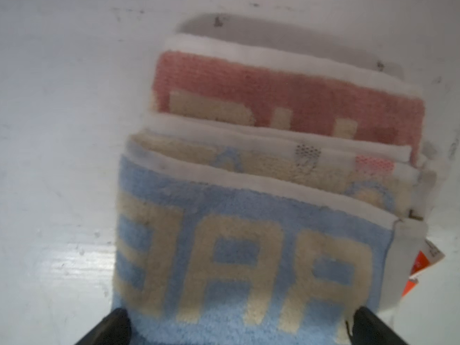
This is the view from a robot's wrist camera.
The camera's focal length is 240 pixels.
Input: Say whether I should move up or down, in my camera's view, to point at the towel at (218, 81).
Output: up
Input: How far left or right should I steer the arm to line up with the towel at (218, 81)? Answer in cm.
Output: left 1
Input: How far ahead along the tool axis is the towel at (218, 81) from the TCP? Answer in cm.
Output: 4
